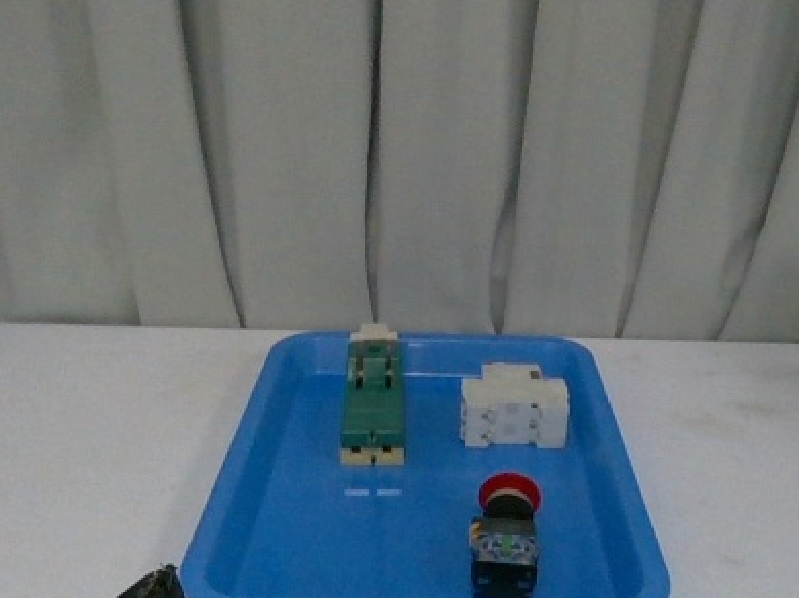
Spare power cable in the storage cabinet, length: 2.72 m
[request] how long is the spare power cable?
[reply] The spare power cable is 2.72 m long.
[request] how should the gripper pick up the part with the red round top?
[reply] Grip it gently by the dark body and avoid pressing on the red cap.
[request] What advance is still needed to bring the fingertips level with the blue tray at (x=287, y=560)?
[reply] 12.0 in
[request] left or right to line up w/ the button at (x=509, y=533)?
[reply] right
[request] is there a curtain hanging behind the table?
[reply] Yes, a pale grey curtain hangs behind it.
[request] How far in the gripper's pointing direction does the button at (x=509, y=533) lie beyond the fingertips?
[reply] 11.4 in
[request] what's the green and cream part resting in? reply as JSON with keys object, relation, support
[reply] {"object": "green and cream part", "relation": "in", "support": "blue tray"}
